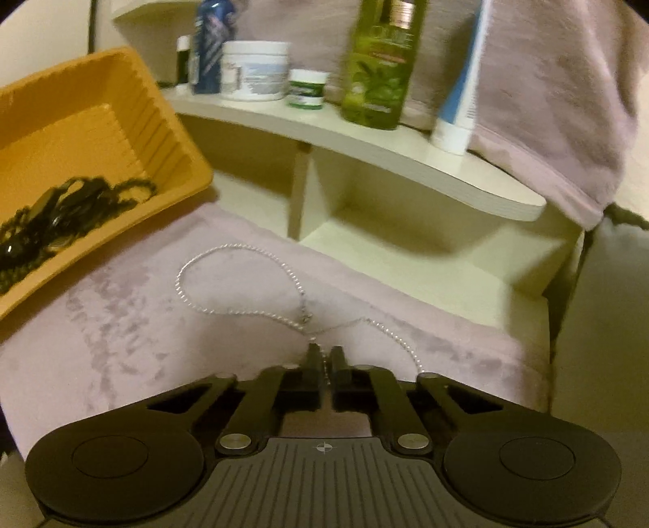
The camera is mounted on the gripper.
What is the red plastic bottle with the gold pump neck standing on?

The bottle is green rather than red, and it stands on the curved cream shelf.

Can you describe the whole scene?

A dark two-jawed gripper reaches over a pale pinkish cloth where a thin beaded chain lies in a loop. On the left is a yellow-orange plastic basket with dark, shiny stringed items inside. Behind them, a curved cream shelf holds several bottles, jars and a white and blue tube, with more pinkish cloth draped at the back.

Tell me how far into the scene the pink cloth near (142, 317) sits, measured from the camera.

16.5 cm.

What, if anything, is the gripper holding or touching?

A beaded chain or necklace

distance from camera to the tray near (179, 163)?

24.3 cm.

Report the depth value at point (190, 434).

5.5 cm.

